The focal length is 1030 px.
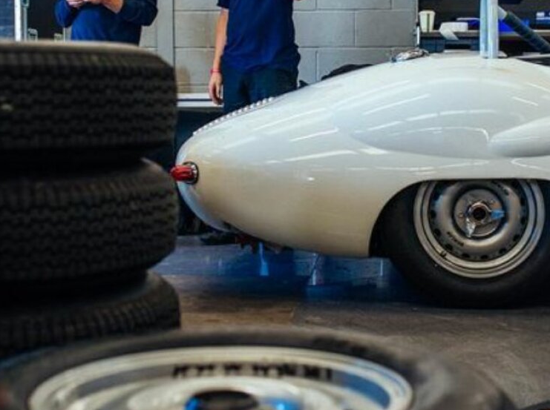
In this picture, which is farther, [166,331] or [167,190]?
[167,190]

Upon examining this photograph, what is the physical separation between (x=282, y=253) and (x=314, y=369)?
395cm

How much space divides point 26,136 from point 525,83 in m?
2.61

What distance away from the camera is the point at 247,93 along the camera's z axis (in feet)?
18.2

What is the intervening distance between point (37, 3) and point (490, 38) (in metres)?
3.96

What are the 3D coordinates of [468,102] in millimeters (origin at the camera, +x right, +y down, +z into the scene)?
(718, -380, 3788)

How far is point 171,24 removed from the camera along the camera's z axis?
8.09 metres

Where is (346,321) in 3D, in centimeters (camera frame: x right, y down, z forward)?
(26, 42, 375)

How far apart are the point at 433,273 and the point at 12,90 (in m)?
2.47

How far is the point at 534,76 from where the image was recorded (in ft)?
13.0

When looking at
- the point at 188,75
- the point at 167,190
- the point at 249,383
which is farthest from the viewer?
the point at 188,75

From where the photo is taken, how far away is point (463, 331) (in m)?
3.56

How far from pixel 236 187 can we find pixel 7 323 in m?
2.31

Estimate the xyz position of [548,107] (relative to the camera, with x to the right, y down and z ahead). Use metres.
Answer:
(1.02, -0.36, 3.81)

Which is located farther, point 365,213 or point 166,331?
point 365,213

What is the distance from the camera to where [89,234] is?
1735mm

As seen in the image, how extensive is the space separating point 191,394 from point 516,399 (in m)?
1.53

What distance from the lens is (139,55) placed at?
186 cm

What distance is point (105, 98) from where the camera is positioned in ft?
5.79

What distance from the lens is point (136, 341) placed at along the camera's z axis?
62.2 inches

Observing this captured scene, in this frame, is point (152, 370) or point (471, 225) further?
point (471, 225)

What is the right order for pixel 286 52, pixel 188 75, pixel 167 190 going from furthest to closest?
pixel 188 75 > pixel 286 52 > pixel 167 190

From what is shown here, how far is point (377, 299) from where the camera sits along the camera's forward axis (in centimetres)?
414
